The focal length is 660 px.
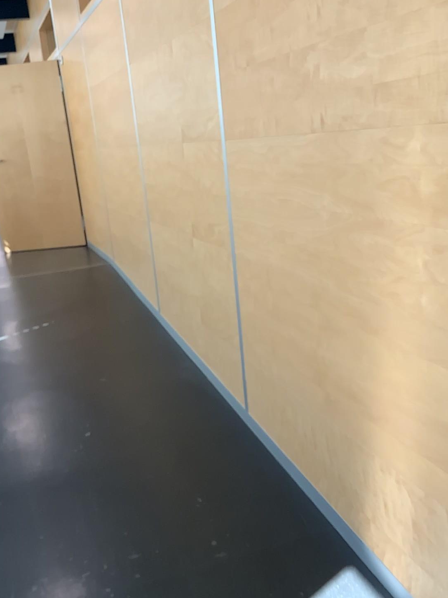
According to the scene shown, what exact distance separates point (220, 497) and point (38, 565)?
2.46ft

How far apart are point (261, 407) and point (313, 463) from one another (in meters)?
0.51

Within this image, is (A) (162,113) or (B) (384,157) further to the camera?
(A) (162,113)

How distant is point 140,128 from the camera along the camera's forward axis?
424 cm

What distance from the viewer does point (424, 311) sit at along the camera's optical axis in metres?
1.73

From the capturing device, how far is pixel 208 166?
3201 millimetres

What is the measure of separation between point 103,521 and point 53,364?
1700 millimetres

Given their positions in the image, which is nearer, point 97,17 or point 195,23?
point 195,23

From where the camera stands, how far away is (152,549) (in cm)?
238

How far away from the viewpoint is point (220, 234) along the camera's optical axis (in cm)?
313

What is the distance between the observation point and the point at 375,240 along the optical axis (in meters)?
1.90

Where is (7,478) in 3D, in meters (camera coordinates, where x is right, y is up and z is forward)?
(-0.95, -0.79, 2.88)

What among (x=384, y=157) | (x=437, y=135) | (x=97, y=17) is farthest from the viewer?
(x=97, y=17)

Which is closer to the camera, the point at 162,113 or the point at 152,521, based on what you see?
the point at 152,521

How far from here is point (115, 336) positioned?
4.48 meters

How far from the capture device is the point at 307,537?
2.40 meters

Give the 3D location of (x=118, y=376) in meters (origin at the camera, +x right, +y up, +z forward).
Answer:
(-0.62, -0.45, 3.86)

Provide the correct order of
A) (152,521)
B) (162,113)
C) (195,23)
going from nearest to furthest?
(152,521) → (195,23) → (162,113)

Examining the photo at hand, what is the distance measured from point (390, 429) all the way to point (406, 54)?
3.40ft

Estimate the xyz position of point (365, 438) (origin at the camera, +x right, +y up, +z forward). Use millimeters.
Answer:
(454, -446, 2123)

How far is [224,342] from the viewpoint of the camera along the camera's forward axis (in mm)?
3355

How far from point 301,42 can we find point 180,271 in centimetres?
200

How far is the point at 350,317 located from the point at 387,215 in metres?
0.41
